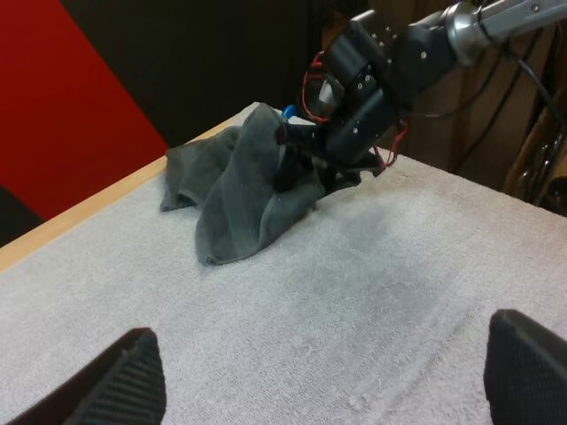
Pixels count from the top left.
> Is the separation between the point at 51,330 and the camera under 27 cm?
No.
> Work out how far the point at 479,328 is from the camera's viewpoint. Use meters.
0.517
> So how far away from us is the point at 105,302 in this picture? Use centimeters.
51.4
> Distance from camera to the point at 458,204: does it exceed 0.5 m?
Yes.
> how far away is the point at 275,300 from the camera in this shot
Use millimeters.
526
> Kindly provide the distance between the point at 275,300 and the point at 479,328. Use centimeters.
19.7
